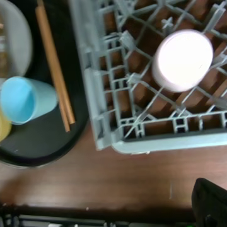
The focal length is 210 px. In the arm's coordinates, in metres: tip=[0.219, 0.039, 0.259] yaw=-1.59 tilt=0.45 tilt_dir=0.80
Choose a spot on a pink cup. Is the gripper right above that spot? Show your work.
Pink cup: pixel (183, 58)
Spot straight below the gripper: (147, 115)
Offset right in the picture ≈ 0.046 m
Offset up in the picture ≈ 0.077 m
Picture right, in the arm's axes = (cos(yaw), sin(yaw)) = (cos(-1.59), sin(-1.59)) = (-0.019, -1.000)
Picture up, in the arm's axes = (-sin(yaw), cos(yaw)) = (1.000, -0.019)
Move = offset right · picture right + offset up · picture up = 0.046 · (-0.019, -1.000) + 0.077 · (1.000, -0.019) = (0.076, -0.047) m
Goal = tip + move = (0.219, 0.039) + (0.076, -0.047) = (0.295, -0.008) m
Distance to move = √(0.076² + (-0.047)²) = 0.089 m
Lined up (within 0.02 m)? 0.089 ≥ 0.02, so no
